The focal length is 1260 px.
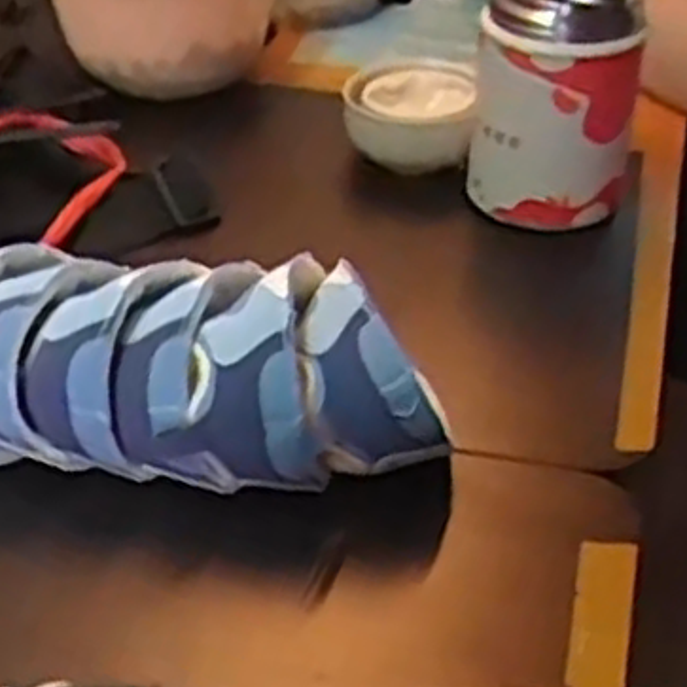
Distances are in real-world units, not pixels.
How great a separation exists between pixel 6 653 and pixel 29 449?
0.346ft

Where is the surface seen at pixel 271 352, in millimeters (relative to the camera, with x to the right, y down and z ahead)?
(-31, 4, 534)

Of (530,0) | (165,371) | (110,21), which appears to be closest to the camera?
(165,371)

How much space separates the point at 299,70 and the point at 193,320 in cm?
51.2

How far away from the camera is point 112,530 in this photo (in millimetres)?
578

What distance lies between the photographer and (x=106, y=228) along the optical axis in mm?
789

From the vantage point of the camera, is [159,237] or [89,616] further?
[159,237]

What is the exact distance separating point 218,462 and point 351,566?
7.8cm

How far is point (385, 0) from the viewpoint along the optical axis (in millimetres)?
1131

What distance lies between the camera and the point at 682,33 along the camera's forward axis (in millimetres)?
824

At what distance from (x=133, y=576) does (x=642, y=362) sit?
0.560 meters

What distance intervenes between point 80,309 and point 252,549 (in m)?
0.134

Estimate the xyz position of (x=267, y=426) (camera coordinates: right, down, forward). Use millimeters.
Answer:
(-32, 35, 527)

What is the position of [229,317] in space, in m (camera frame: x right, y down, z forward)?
(-0.049, -0.011, 0.546)

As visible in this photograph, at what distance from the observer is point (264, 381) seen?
1.733ft

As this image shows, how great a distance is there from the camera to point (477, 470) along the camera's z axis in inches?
22.71

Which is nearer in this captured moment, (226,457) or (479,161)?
(226,457)

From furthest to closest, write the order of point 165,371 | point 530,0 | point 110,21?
1. point 110,21
2. point 530,0
3. point 165,371

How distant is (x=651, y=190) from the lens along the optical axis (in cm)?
91.1

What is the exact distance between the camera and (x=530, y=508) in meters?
0.563

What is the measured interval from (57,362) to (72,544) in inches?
3.76

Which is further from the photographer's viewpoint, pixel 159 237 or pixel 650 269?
pixel 650 269

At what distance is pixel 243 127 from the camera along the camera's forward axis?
3.115ft
